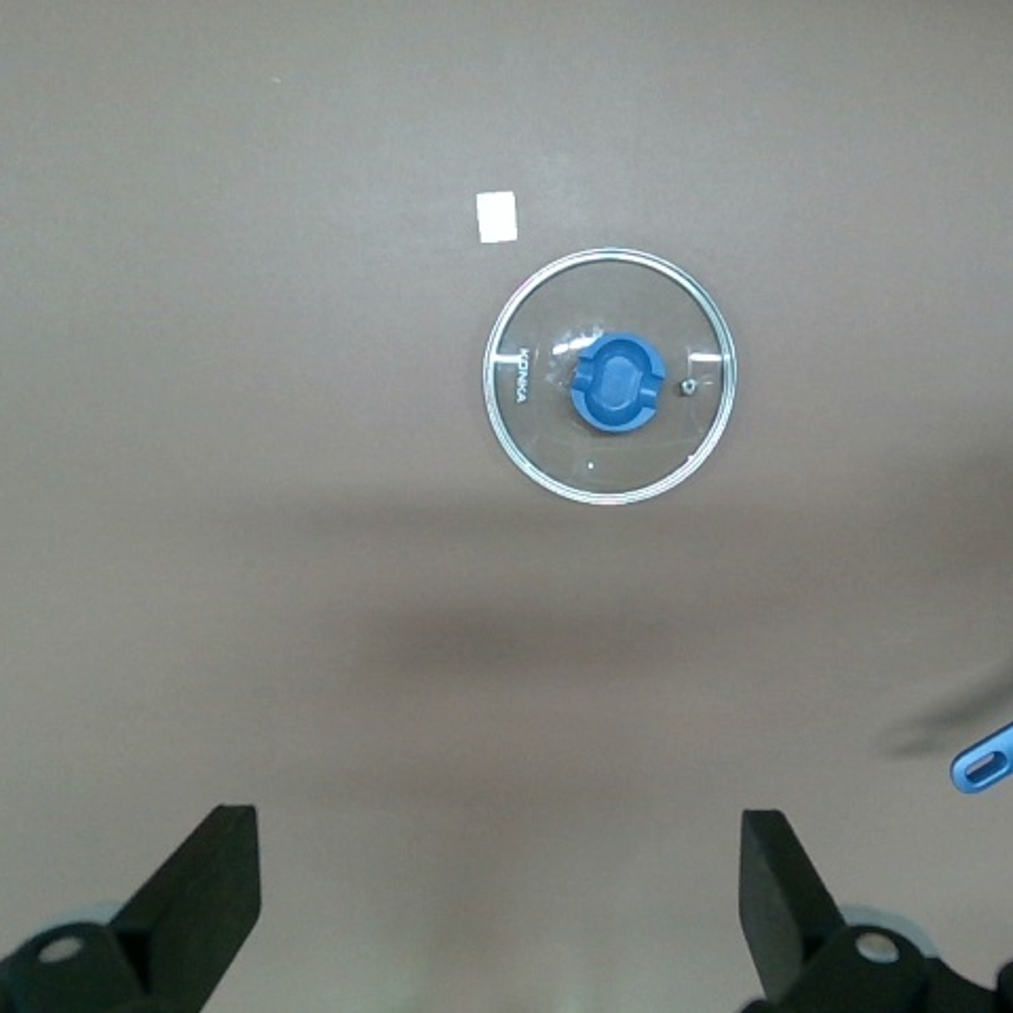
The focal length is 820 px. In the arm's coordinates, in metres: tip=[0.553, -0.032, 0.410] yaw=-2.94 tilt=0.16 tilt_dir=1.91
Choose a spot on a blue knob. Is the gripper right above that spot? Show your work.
Blue knob: pixel (621, 370)
Where the gripper would land: (526, 459)
Gap right in the picture ≈ 0.063 m
Gap up in the picture ≈ 0.063 m
Picture right, in the arm's axes = (cos(yaw), sin(yaw)) = (cos(-2.94), sin(-2.94)) = (-0.980, -0.200)
Picture up, in the arm's axes = (-sin(yaw), cos(yaw)) = (0.200, -0.980)
Move = gap right · picture right + gap up · picture up = 0.063 · (-0.980, -0.200) + 0.063 · (0.200, -0.980) = (-0.049, -0.074) m
New position = tip + move = (0.553, -0.032) + (-0.049, -0.074) = (0.504, -0.106) m
Length of the move = √((-0.049)² + (-0.074)²) = 0.089 m
Lined up (within 0.02 m)? 0.089 ≥ 0.02, so no
